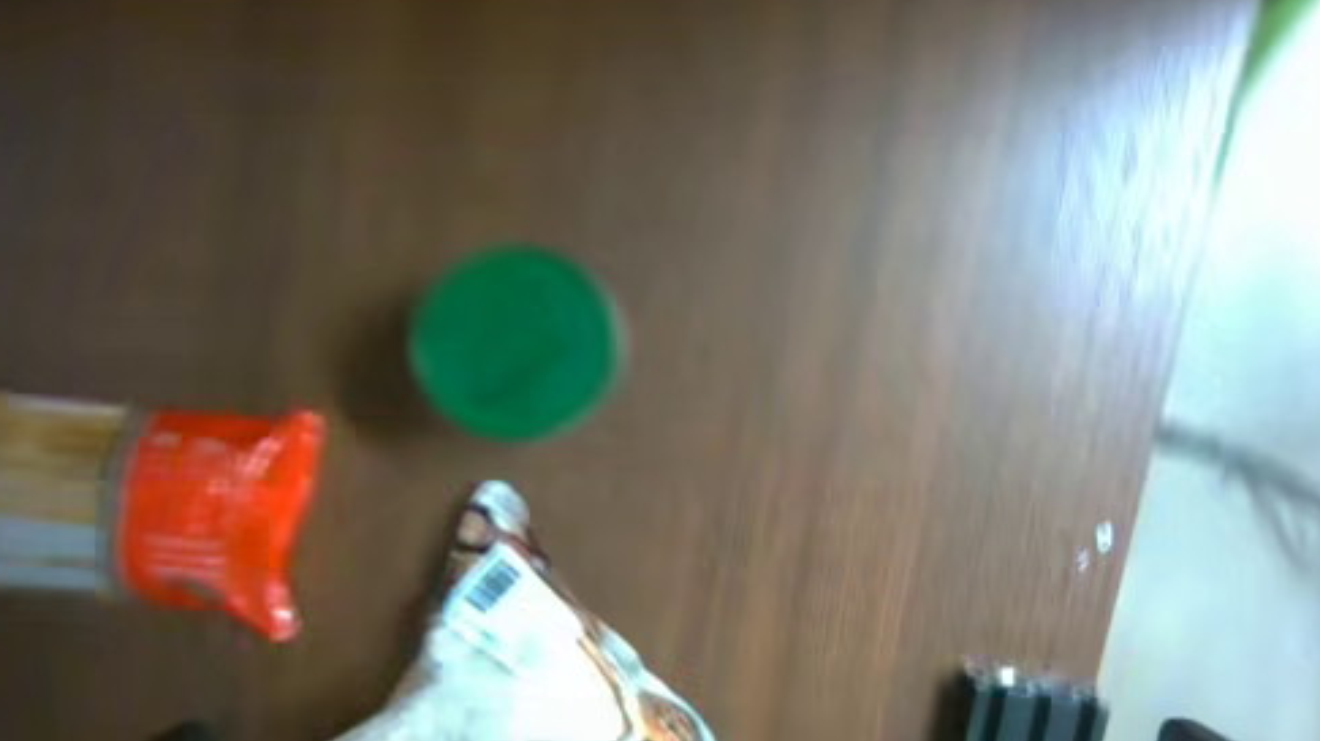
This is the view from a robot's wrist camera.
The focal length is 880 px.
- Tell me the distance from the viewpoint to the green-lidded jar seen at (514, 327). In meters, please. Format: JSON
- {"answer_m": 0.295}
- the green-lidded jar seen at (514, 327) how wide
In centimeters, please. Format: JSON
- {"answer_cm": 6.6}
